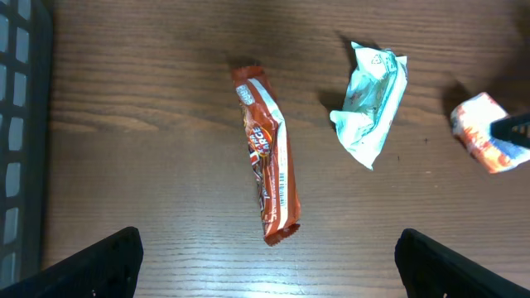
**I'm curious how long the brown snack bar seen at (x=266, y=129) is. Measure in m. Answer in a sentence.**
Taking its longest dimension, the brown snack bar seen at (x=266, y=129) measures about 0.167 m.

